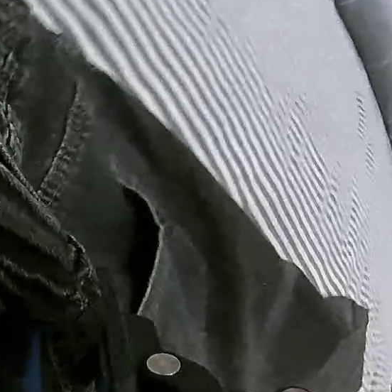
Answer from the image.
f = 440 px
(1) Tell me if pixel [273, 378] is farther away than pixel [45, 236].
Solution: Yes
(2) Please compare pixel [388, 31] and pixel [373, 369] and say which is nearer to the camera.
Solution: pixel [373, 369]
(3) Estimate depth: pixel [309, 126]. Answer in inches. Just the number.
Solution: 22.9
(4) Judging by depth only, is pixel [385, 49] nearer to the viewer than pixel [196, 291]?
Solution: No
